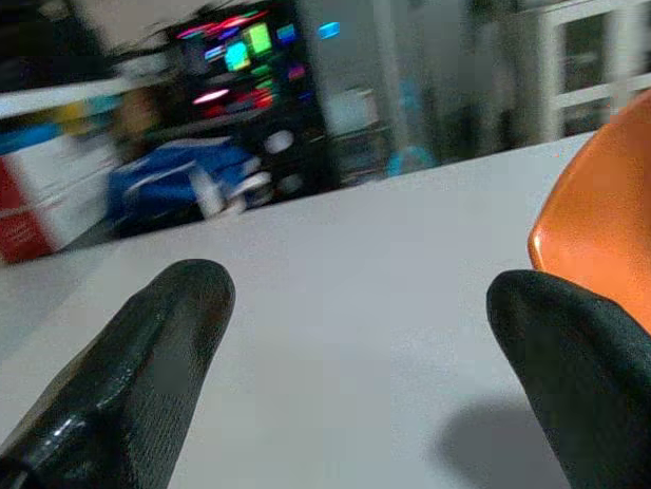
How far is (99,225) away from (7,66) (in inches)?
13.61

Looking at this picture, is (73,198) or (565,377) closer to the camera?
(565,377)

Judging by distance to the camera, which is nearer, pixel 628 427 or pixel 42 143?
pixel 628 427

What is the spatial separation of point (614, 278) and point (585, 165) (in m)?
0.057

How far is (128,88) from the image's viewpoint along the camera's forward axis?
0.948 m

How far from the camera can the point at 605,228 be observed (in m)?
0.212

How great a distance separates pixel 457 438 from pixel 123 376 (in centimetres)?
24.5

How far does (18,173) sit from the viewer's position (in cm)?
81.0

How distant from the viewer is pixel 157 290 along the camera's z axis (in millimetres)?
79

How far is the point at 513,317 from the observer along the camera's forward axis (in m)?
0.093

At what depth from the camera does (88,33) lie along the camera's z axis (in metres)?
0.915

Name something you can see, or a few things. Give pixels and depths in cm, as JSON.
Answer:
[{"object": "blue bag", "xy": [179, 176], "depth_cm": 85.9}]

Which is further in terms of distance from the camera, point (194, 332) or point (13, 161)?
point (13, 161)

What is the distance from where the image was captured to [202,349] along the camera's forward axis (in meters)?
0.086

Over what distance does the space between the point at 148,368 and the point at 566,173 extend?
211 millimetres

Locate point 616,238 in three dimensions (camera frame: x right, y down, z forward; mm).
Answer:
(144, -3, 211)

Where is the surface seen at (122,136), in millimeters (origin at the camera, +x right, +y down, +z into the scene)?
(-460, -244, 973)

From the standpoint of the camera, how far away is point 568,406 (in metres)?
0.074
